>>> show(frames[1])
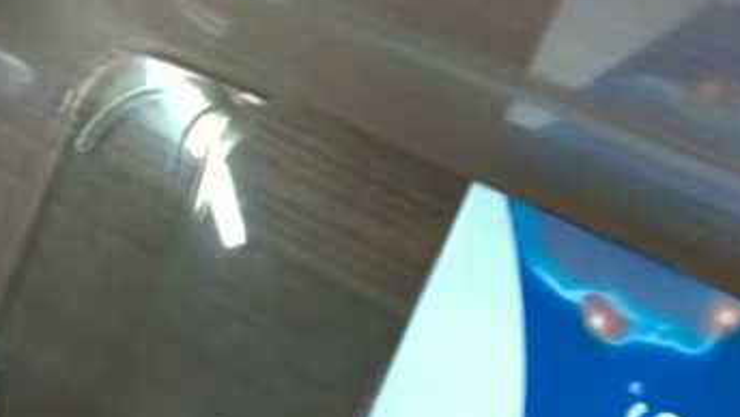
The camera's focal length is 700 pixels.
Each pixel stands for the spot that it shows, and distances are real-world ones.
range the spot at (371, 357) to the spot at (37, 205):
3.3 in
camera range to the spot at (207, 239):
5.9 in
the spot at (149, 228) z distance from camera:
6.0 in
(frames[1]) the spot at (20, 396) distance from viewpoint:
6.1 in
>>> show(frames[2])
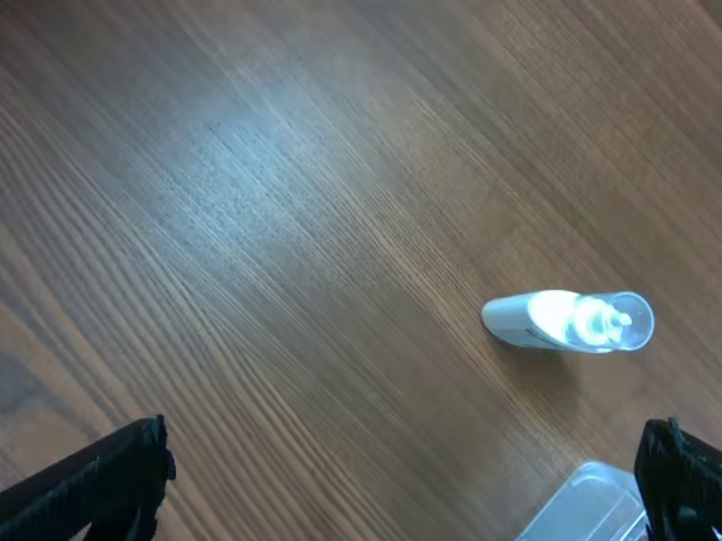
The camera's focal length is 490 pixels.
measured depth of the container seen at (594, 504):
14.1 in
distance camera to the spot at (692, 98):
16.1 in
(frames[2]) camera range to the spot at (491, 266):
14.7 in
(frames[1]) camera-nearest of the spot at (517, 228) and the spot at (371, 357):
the spot at (517, 228)
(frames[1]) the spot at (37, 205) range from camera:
6.2 in
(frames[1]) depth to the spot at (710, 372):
4.0 in
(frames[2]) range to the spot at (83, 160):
14.0 in
